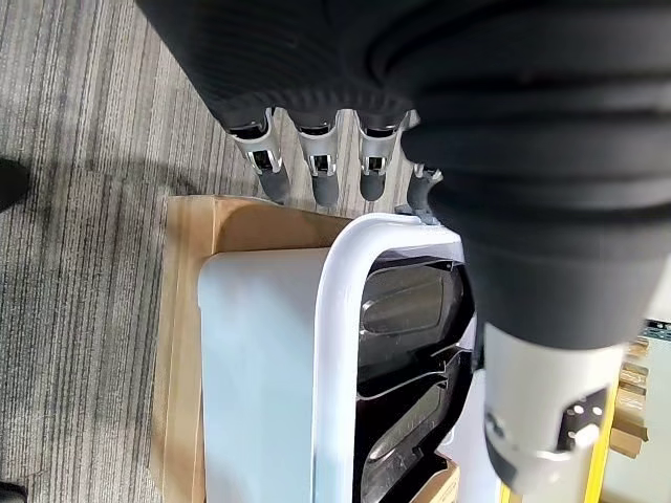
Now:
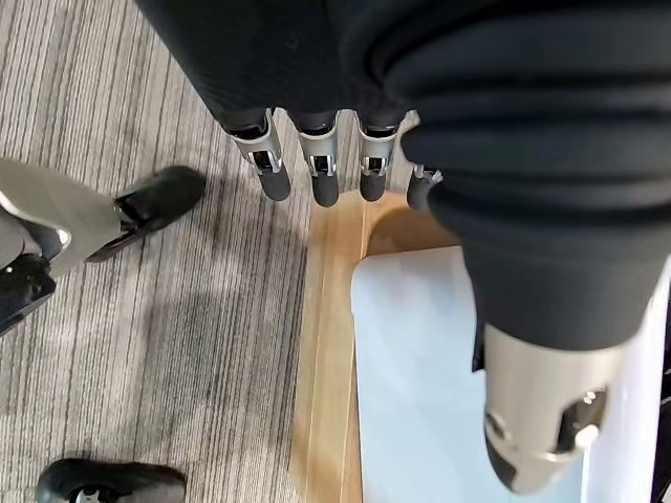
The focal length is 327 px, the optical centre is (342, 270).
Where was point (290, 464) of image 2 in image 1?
[150, 461]
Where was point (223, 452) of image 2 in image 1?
[70, 459]
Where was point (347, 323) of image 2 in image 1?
[198, 326]
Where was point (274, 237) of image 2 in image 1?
[121, 234]
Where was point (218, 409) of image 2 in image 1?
[60, 417]
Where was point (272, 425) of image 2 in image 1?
[127, 427]
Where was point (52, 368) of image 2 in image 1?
out of view
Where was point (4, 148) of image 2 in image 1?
out of view
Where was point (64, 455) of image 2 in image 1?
out of view
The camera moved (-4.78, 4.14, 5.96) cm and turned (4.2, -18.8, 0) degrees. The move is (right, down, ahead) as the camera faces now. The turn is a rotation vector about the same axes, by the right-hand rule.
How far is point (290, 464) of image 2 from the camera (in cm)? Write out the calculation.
Match in image 1: (150, 461)
Lens distortion: small
Corrected for the turn = (150, 461) rotated by (-4.2, 18.8, 0) degrees = (270, 468)
Shift in x = 270 - 290 = -20 px
Pixels from centre = 270 - 342 = -72 px
Depth = (focal length × move right - pixels from centre × move ahead) / shift = (327 × (-4.78) - (-72) × 5.96) / (-20) = (-1563.06 - (-429.12)) / (-20) = -1133.94 / (-20) = 56.7 cm
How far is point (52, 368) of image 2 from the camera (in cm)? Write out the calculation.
Match in image 1: out of view, so can't triangulate
Estimated depth ≈ 46.8 cm
